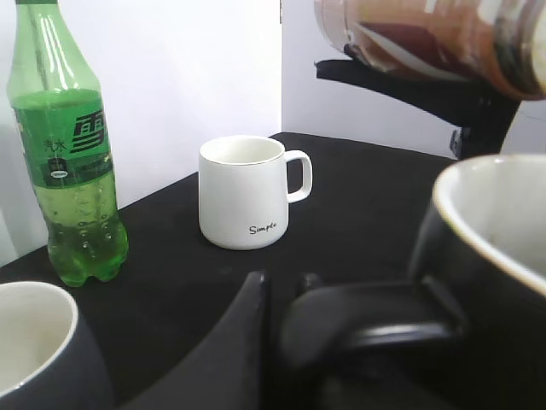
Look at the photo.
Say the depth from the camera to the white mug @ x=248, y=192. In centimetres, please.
Maybe 38.4 cm.
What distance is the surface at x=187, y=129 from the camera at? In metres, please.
That's 0.560 m.
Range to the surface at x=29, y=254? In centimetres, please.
It's 39.4 cm away.
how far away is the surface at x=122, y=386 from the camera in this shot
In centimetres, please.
Maybe 26.3 cm.
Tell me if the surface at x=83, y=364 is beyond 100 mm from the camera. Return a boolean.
true
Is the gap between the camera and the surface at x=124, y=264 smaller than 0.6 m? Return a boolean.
true
